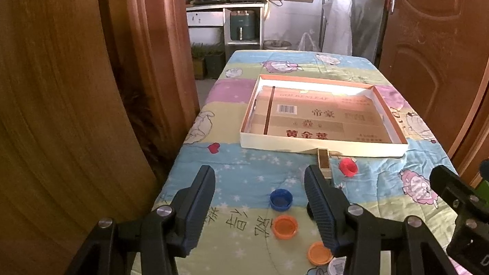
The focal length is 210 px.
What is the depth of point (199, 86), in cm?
193.3
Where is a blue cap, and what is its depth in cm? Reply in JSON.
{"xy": [280, 198], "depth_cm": 26.8}
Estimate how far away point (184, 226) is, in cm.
6.9
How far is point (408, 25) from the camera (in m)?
0.80
